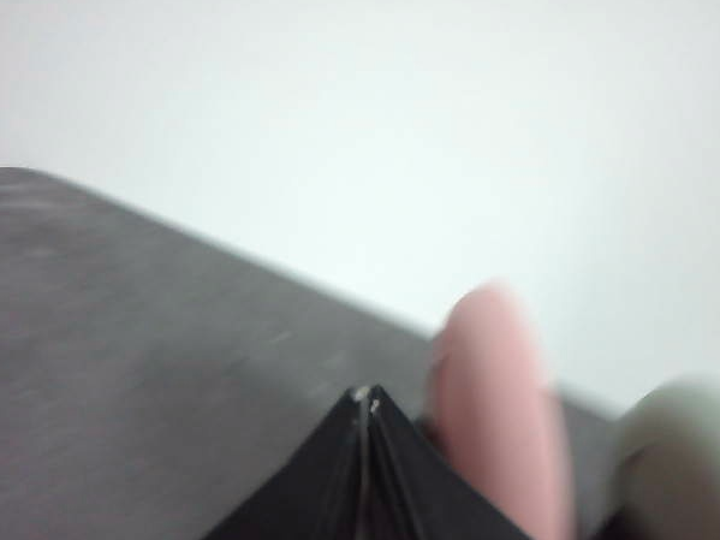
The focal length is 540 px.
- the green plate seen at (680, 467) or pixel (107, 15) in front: The green plate seen at (680, 467)
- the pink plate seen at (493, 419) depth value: 24.7 centimeters
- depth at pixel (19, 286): 44.8 centimeters
